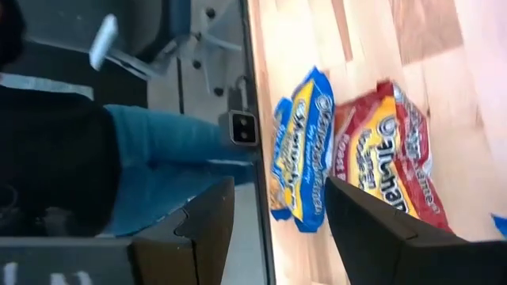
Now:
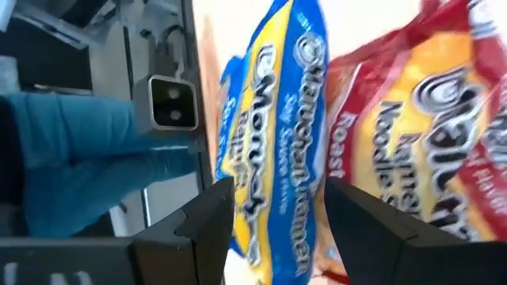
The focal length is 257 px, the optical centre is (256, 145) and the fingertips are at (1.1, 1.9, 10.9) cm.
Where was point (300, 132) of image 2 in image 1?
[317, 144]
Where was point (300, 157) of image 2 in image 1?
[316, 156]
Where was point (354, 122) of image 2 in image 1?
[348, 139]
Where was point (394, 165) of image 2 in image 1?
[365, 160]
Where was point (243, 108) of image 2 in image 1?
[289, 131]
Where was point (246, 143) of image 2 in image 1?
[290, 150]
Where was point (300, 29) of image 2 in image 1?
[318, 93]
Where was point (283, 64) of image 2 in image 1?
[309, 109]
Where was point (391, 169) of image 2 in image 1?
[364, 162]
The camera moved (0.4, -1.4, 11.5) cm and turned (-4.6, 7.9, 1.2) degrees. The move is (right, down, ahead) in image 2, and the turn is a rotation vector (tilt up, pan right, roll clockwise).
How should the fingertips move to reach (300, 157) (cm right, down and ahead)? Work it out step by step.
Same point in image 1: (316, 156)
Lens distortion: small
Without the rotation = (316, 156) rotated by (4.6, -7.9, -1.2) degrees = (280, 134)
Shift in y = 134 − 157 = -23 px
Pixels from centre = 134 − 145 = -11 px
Depth = (focal length × move down − pixels from centre × move ahead) / shift = (257 × (-1.4) − (-11) × 11.5) / (-23) = (-359.8 − (-126.5)) / (-23) = -233.3 / (-23) = 10.1 cm
Right of the camera = (x − centre x) × depth / focal length = (300 − 256) × 10.1 / 257 = 1.7 cm
Down from the camera = (y − centre y) × depth / focal length = (157 − 145) × 10.1 / 257 = 0.5 cm
From the fingertips = (right, down, depth) − fingertips = (1.7, 0.5, 10.1) − (1.1, 1.9, 10.9) = (0.6, -1.4, -0.8) cm
Is that point where the fingertips would close? maybe
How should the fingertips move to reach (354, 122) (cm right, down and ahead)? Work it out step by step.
Same point in image 1: (348, 139)
Lens distortion: small
Without the rotation = (348, 139) rotated by (4.6, -7.9, -1.2) degrees = (310, 117)
Shift in x = 310 − 354 = -44 px
Pixels from centre = 310 − 256 = 54 px
Depth = (focal length × move right − pixels from centre × move ahead) / shift = (257 × 0.4 − 54 × 11.5) / (-44) = (102.8 − 621) / (-44) = -518.2 / (-44) = 11.8 cm
Right of the camera = (x − centre x) × depth / focal length = (354 − 256) × 11.8 / 257 = 4.5 cm
Down from the camera = (y − centre y) × depth / focal length = (122 − 145) × 11.8 / 257 = -1.1 cm
From the fingertips = (right, down, depth) − fingertips = (4.5, -1.1, 11.8) − (1.1, 1.9, 10.9) = (3.4, -3.0, 0.9) cm
Is that point where the fingertips would close? no
